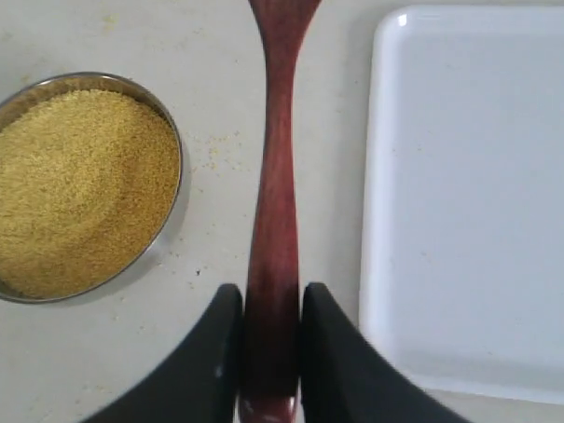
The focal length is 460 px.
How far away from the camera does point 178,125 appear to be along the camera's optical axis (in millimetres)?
342

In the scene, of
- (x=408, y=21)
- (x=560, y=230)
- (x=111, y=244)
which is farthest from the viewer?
(x=408, y=21)

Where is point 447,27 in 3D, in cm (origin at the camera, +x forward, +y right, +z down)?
(34.5, 12.4, -13.8)

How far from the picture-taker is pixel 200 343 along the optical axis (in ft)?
0.284

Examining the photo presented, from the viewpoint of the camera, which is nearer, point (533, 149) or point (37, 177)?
point (37, 177)

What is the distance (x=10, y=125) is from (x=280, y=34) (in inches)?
9.43

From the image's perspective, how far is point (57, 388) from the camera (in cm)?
28.7

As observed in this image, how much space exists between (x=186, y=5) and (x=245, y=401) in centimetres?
36.1

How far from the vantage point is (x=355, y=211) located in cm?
30.7

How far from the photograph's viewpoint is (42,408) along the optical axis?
0.284 metres

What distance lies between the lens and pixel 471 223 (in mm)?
296

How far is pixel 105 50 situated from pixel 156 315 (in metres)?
0.220

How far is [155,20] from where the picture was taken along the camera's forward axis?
1.239ft

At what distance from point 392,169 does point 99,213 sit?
0.624 feet

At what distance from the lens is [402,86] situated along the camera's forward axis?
1.097 feet

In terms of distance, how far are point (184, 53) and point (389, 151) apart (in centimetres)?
18.0

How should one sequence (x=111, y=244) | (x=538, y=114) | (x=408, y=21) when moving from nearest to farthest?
(x=111, y=244)
(x=538, y=114)
(x=408, y=21)

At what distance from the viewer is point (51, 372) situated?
0.290m

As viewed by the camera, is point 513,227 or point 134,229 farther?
point 513,227

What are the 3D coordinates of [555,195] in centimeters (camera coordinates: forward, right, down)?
(29.7, 17.3, -1.1)

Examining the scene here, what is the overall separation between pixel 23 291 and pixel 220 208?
12.6cm

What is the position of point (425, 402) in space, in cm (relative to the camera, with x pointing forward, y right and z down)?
(7.1, 2.1, 2.8)

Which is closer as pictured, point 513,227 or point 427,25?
point 513,227
